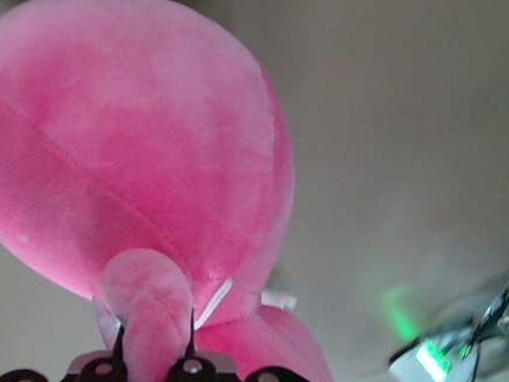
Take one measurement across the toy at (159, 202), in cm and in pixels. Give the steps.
True size: about 11.7 cm
Opposite edges: (6, 246), (292, 164)
Apparent size = sqrt((292 - 6)^2 + (246 - 164)^2) = 298 px
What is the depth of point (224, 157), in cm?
17.2
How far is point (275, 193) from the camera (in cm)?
18.1
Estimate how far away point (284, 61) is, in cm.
39.6
